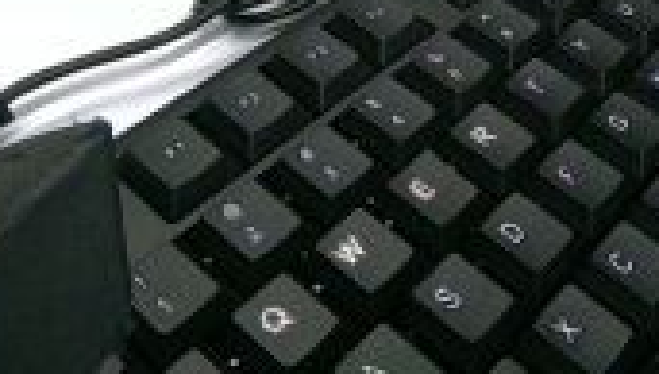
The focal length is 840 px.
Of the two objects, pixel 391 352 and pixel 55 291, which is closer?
pixel 55 291

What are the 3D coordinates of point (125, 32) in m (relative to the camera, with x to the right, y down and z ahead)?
(-0.051, -0.040, 0.219)

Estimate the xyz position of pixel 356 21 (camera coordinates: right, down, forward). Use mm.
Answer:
(6, -38, 189)

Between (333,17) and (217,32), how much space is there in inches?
1.55

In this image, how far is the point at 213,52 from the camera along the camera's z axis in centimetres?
21.4

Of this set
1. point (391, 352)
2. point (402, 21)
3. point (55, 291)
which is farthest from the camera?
point (402, 21)

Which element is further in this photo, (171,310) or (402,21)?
(402,21)

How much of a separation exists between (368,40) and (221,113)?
0.038 m

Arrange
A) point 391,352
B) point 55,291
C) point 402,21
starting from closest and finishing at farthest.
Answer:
1. point 55,291
2. point 391,352
3. point 402,21

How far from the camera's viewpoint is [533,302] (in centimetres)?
15.2

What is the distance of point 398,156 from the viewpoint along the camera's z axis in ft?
0.554

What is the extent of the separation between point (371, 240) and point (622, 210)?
0.173 feet

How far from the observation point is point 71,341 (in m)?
0.084

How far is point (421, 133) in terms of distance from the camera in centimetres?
17.1

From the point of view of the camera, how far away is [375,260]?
6.00 inches

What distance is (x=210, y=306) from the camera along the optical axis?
0.487ft

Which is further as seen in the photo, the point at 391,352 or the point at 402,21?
the point at 402,21

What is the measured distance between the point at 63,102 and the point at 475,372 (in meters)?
0.117

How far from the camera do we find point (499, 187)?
165 mm

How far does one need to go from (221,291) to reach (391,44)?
0.069 metres

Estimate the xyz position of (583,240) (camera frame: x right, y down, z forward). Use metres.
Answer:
(0.049, 0.010, 0.158)

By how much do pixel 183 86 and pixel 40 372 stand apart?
13.3cm

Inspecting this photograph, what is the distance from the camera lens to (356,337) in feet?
0.486
